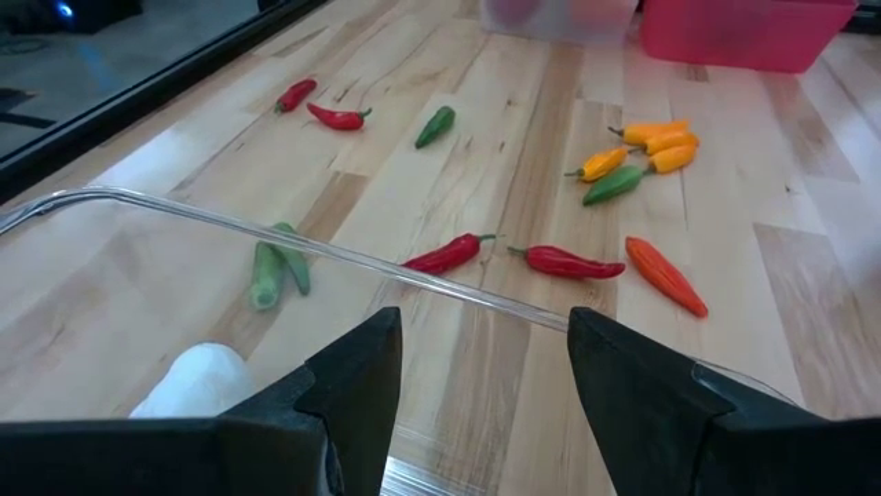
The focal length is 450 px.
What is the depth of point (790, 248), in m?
0.281
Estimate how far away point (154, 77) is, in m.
0.405
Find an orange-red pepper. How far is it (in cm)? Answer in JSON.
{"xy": [662, 274], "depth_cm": 25.4}
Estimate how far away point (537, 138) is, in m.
0.370
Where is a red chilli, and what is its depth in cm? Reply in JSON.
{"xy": [552, 261], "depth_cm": 25.9}
